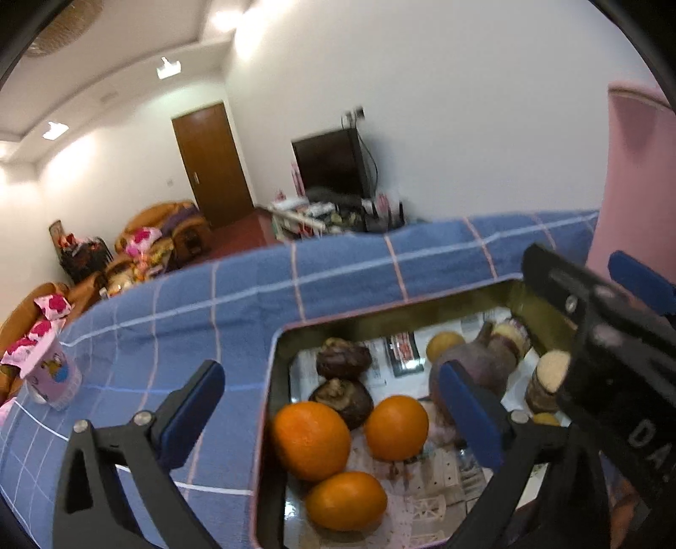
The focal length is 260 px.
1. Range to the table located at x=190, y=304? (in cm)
approximately 24.9 centimetres
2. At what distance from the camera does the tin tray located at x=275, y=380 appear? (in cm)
approximately 15.6 centimetres
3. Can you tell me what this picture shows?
A black gripper with blue pads reaches over a newspaper-lined tray of oranges and other produce on a blue checked cloth, with a living room with brown seating, a dark screen and a wooden door in the background.
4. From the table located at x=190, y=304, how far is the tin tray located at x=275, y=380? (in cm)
approximately 15.3 centimetres
